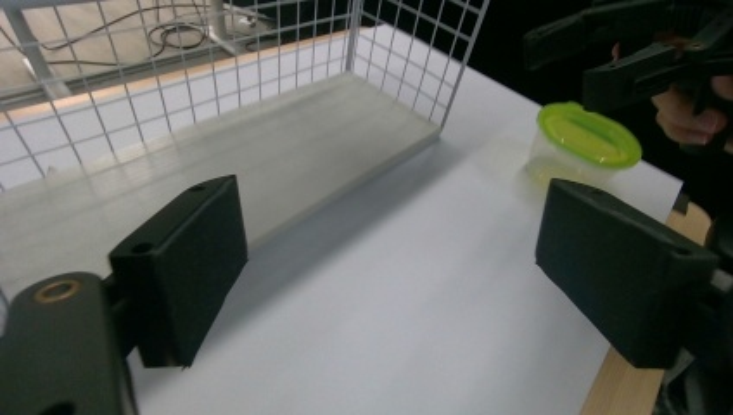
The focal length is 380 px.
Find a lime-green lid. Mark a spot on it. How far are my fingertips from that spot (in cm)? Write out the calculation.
Where the fingertips would meet: pixel (400, 214), depth ~ 11.2 cm
Lime-green lid: pixel (578, 130), depth ~ 39.2 cm
Forward = object depth - fingertip depth = 39.2 - 11.2 = 28.0 cm
Right of the fingertips ~ 21.2 cm
Down from the fingertips ~ -8.3 cm
Distance = sqrt(forward**2 + right**2 + down**2) = sqrt(28.0**2 + 21.2**2 + (-8.3)**2) = 36.1 cm
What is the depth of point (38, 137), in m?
0.331
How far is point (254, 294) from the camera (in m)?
0.264
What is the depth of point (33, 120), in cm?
34.3
